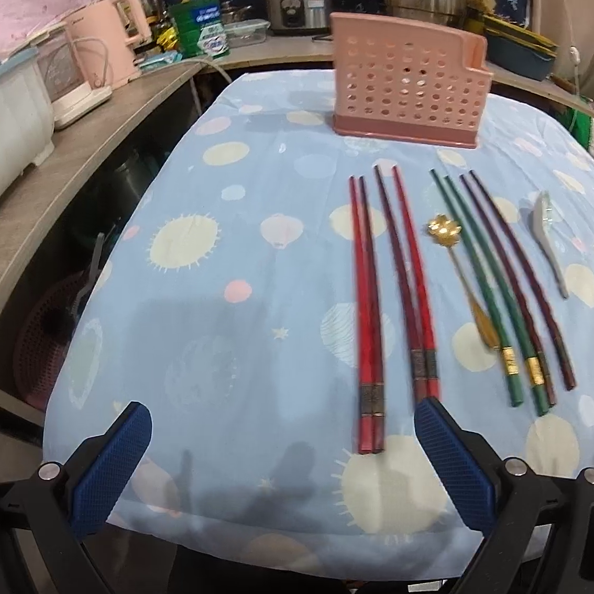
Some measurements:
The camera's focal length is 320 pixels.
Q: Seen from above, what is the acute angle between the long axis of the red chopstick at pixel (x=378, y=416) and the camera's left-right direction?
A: 89°
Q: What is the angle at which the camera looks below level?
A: 56°
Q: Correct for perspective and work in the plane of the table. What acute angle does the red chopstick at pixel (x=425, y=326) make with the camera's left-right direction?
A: 85°
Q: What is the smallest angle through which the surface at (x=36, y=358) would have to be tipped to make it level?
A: 77°
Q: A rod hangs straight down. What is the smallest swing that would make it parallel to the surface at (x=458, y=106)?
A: 2°
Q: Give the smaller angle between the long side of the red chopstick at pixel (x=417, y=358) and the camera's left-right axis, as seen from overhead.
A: 89°
